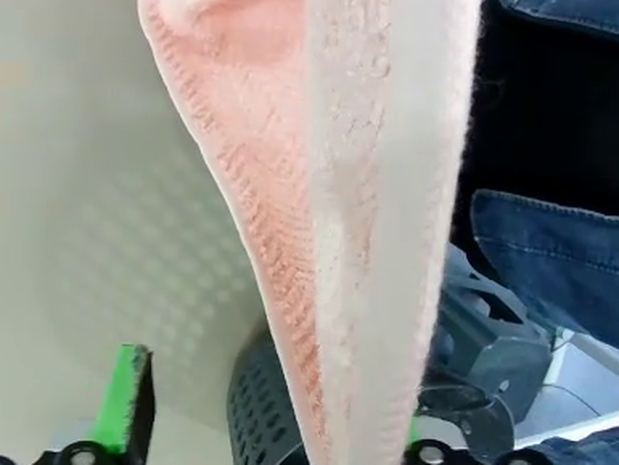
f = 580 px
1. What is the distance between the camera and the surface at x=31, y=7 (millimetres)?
roughly 417 millimetres
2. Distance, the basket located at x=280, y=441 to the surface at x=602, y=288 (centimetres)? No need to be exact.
roughly 28 centimetres
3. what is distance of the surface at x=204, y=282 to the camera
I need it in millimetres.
roughly 535 millimetres
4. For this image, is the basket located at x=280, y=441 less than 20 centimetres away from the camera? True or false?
false
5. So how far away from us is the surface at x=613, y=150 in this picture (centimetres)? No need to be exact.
roughly 41 centimetres
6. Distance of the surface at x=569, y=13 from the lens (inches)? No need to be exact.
roughly 17 inches
